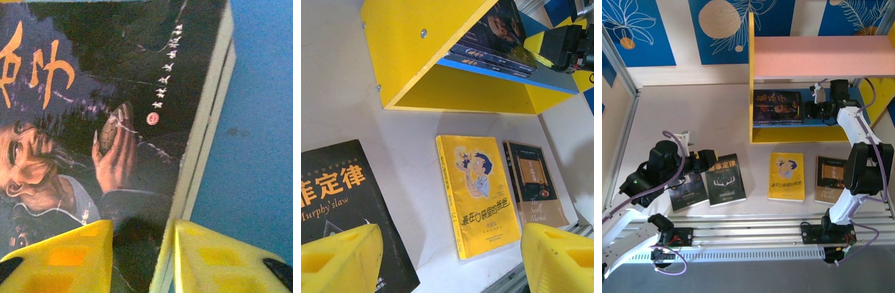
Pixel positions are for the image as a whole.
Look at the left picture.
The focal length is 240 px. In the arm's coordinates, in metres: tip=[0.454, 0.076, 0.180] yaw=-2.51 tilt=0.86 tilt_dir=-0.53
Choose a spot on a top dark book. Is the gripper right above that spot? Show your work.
Top dark book: at (80, 110)
Going straight down, the gripper lands at: (142, 232)
Offset right in the image ≈ -0.027 m
Offset up in the image ≈ 0.053 m
Image right, in the arm's axes = (cos(yaw), sin(yaw)) = (cos(-2.51), sin(-2.51)) = (-0.807, -0.590)
Image up, in the arm's axes = (-sin(yaw), cos(yaw)) = (0.590, -0.807)
Move = offset right * image right + offset up * image up = -0.027 * (-0.807, -0.590) + 0.053 * (0.590, -0.807) = (0.053, -0.027) m
New position = tip + move = (0.454, 0.076) + (0.053, -0.027) = (0.507, 0.049) m
Length of the move = sqrt(0.053^2 + (-0.027)^2) = 0.059 m
Lined up (within 0.02 m)? 0.059 >= 0.02, so no
